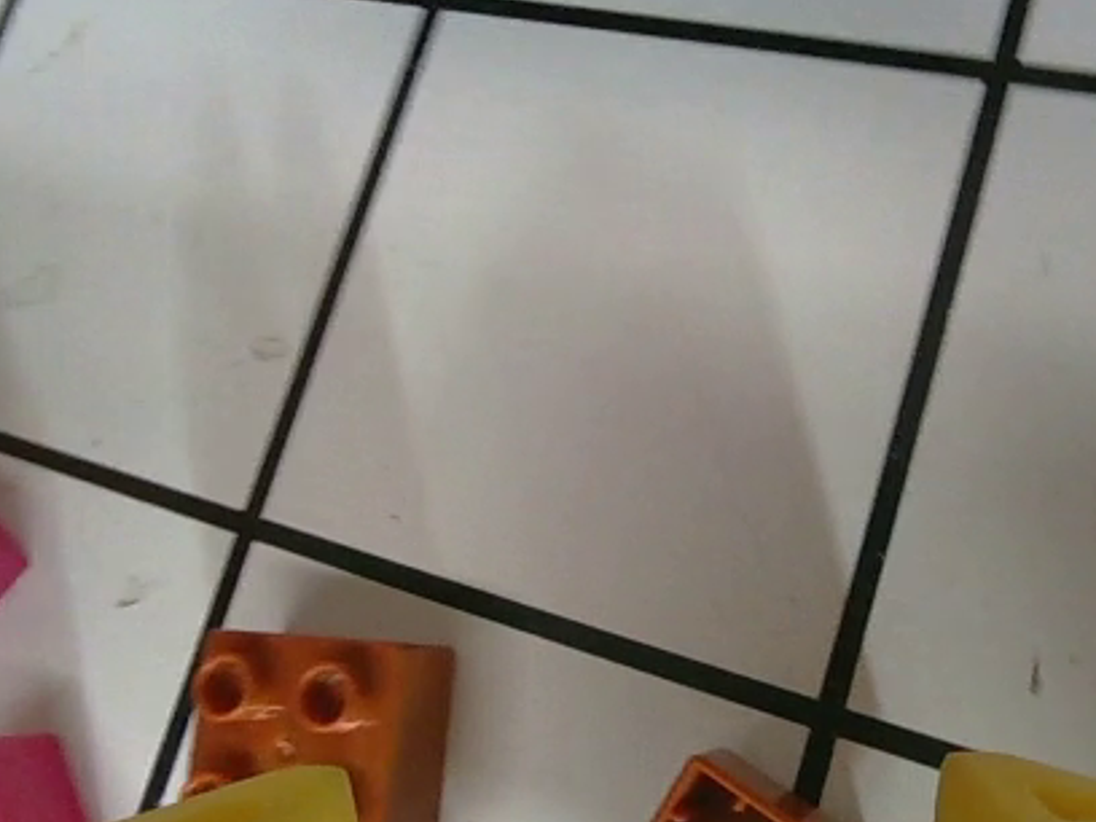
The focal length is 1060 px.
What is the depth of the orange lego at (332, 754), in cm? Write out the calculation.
Real size ≈ 3.5 cm
Endpoints: (193, 742), (442, 765)
Size in the image = sqrt((442 - 193)^2 + (765 - 742)^2) = 250 px
Distance from the camera = focal length * real size / size in the image = 1060 * 3.5 / 250 = 14.8 cm
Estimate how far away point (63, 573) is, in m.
0.187
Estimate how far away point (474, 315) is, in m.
0.176
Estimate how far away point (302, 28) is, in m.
0.200
